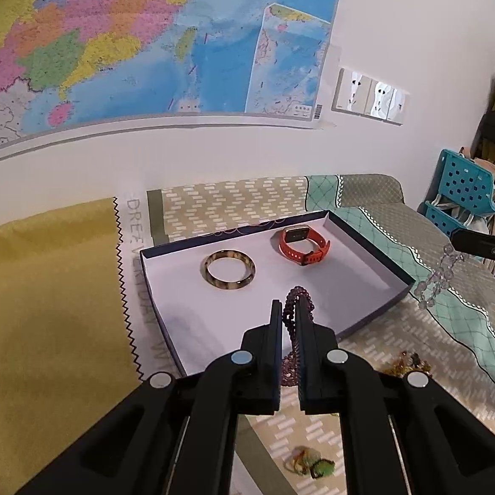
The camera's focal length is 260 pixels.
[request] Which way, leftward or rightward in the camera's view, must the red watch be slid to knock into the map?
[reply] leftward
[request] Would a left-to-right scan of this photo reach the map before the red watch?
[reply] yes
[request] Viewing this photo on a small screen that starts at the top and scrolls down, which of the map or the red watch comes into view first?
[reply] the map
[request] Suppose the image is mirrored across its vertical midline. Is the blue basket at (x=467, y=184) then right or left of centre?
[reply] left
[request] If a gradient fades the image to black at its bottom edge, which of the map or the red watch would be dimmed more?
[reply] the red watch
